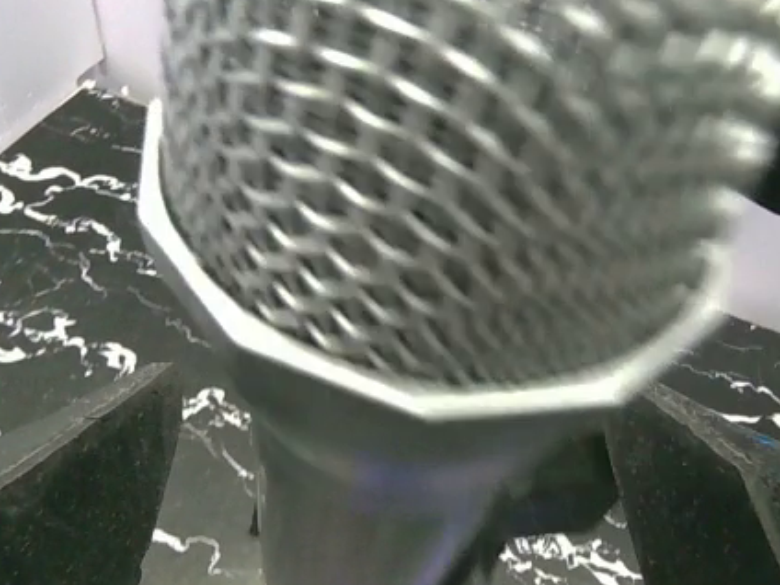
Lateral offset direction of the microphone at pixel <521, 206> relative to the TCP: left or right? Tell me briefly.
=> Easy: right.
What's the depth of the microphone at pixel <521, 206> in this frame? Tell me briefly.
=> Looks like 2.4 inches.
